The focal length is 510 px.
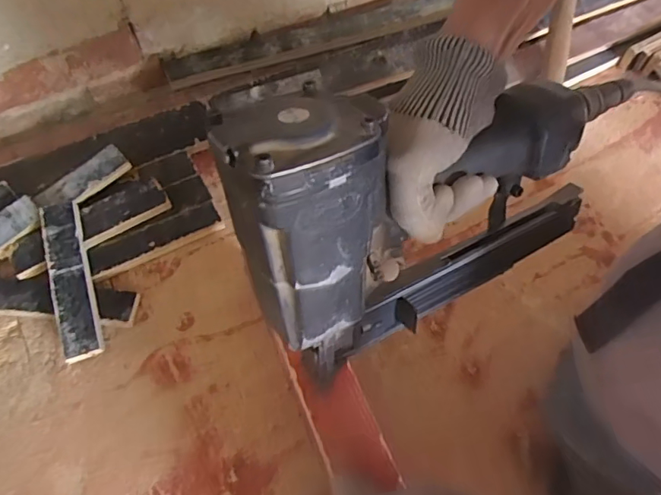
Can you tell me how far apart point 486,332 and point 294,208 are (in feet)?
1.118

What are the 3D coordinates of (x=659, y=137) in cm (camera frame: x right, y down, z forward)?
(43.8, -14.7, 68.2)

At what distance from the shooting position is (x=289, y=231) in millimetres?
257

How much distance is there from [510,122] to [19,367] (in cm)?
47.5

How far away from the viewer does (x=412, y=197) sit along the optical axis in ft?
0.982

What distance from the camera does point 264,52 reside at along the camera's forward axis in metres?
0.702

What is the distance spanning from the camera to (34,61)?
1.886 feet

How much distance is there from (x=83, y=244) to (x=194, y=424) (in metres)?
0.212

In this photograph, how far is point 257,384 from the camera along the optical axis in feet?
1.577

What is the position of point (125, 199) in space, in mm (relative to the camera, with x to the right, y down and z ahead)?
(-220, -52, 550)

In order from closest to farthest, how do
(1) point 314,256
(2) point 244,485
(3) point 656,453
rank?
(1) point 314,256
(3) point 656,453
(2) point 244,485

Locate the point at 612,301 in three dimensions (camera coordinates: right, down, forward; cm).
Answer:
(19.9, 3.8, 36.1)

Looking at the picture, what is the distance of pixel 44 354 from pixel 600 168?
67.1cm

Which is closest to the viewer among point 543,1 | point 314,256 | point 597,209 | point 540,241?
point 314,256

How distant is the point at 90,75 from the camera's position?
62.8 cm

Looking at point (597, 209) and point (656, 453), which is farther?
point (597, 209)

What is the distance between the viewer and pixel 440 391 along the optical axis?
1.611 feet

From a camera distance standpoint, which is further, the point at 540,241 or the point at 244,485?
the point at 540,241

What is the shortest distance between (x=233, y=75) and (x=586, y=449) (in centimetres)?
58.8

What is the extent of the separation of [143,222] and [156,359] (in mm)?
151

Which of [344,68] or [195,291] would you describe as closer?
[195,291]

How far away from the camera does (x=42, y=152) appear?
594 mm

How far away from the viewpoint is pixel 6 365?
477 millimetres
